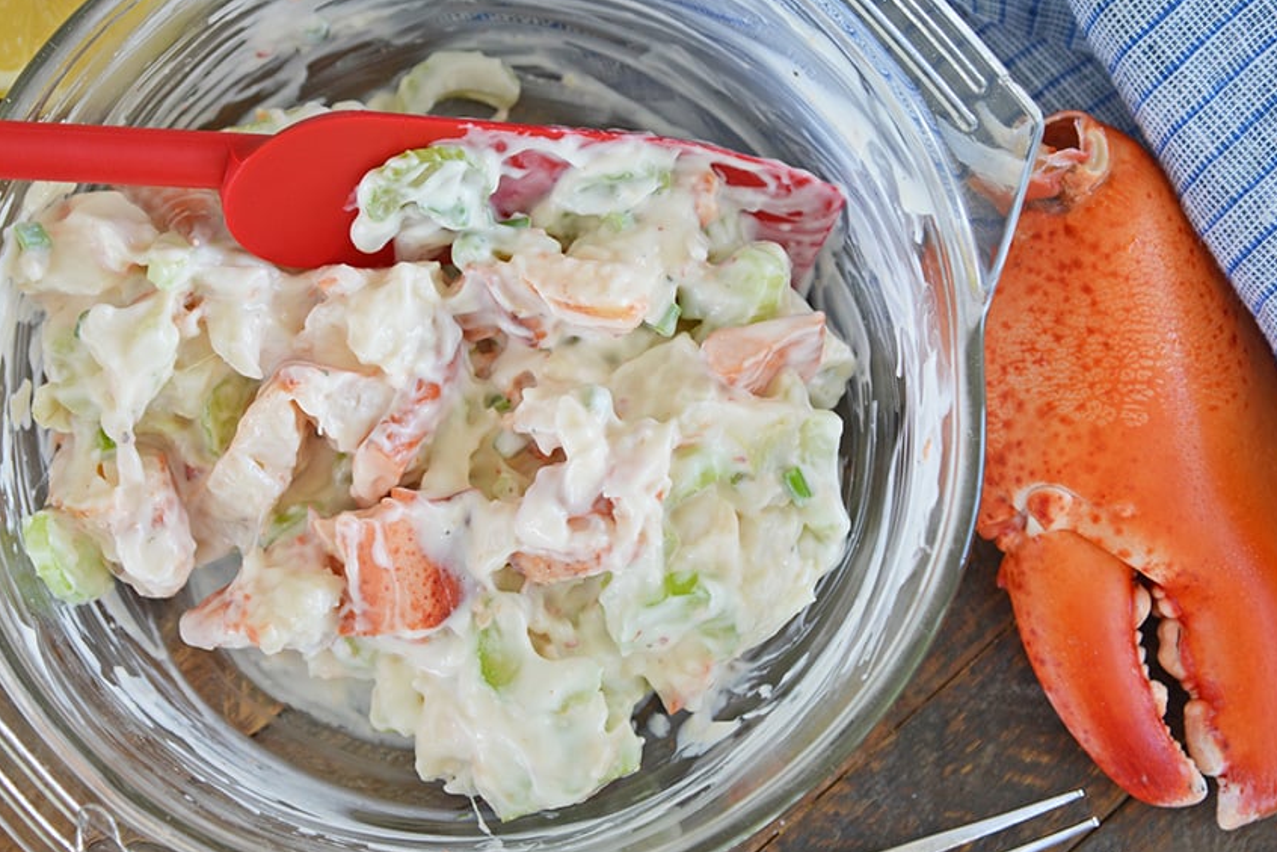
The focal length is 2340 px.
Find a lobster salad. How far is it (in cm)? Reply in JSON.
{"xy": [456, 429], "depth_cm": 39.0}
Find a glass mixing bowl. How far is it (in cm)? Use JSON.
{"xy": [586, 52], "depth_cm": 43.5}
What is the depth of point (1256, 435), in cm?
43.4
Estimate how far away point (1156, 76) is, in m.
0.425
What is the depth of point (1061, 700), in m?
0.434
